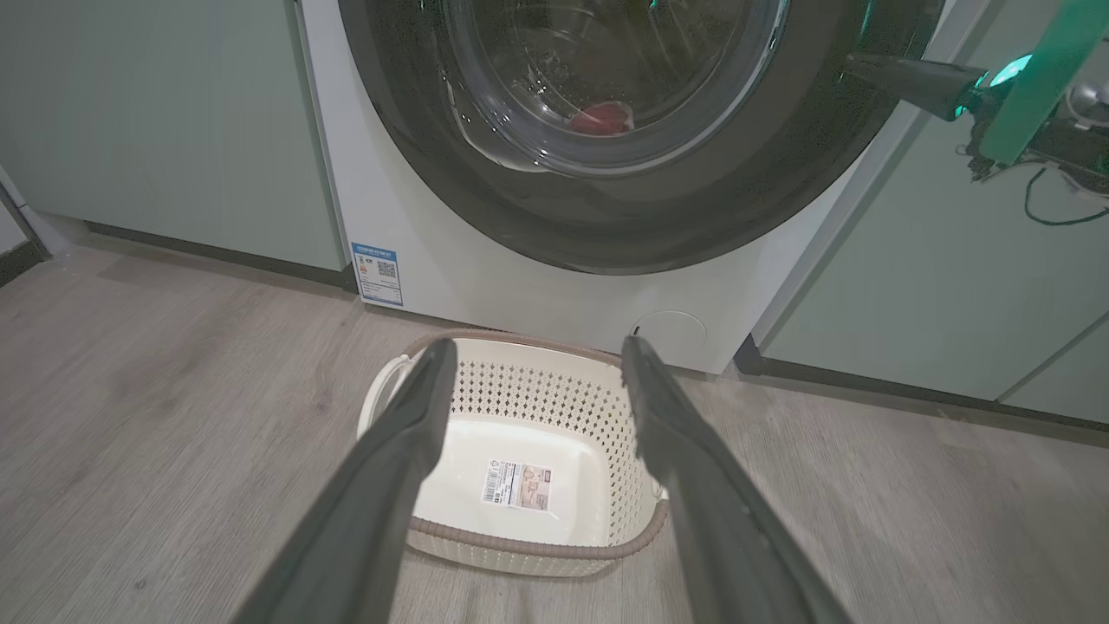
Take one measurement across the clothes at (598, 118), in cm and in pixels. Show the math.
Actual size: about 7.1 cm
Endpoints: (569, 122), (633, 115)
Size in pixels = sqrt((633 - 569)^2 + (122 - 115)^2) = 64 px
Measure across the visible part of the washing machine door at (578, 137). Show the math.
Actual size: about 48.0 cm
Endpoints: (391, 137), (873, 137)
Size in pixels = 873 - 391 = 482 px
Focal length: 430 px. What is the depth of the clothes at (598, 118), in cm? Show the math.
Distance from the camera = focal length * actual size / size in pixels = 430 * 7.1 / 64 = 47.7 cm
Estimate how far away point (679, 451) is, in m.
0.073
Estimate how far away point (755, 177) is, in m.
0.431
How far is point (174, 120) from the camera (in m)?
0.538
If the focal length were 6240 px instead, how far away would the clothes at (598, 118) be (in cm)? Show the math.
Distance from the camera = focal length * actual size / size in pixels = 6240 * 7.1 / 64 = 692.2 cm
